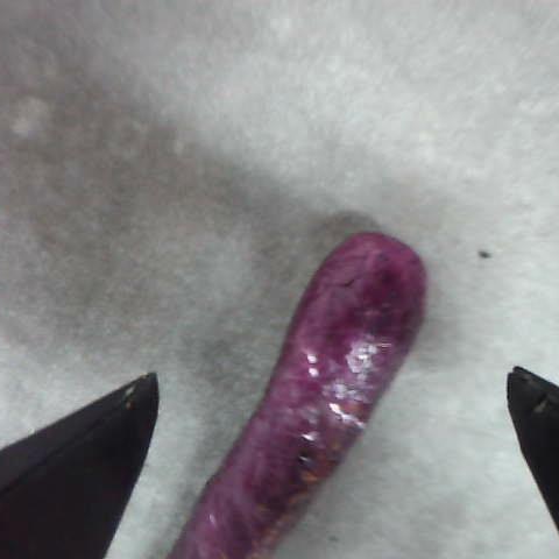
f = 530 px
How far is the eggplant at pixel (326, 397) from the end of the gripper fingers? The gap is 3.0cm.
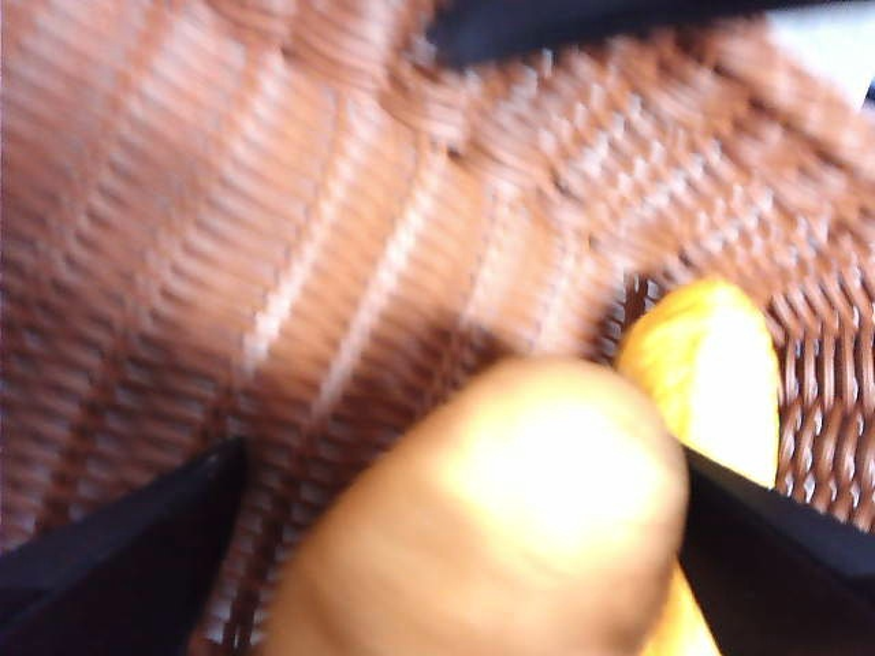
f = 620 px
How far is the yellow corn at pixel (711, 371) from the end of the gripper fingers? The gap is 6.1cm.
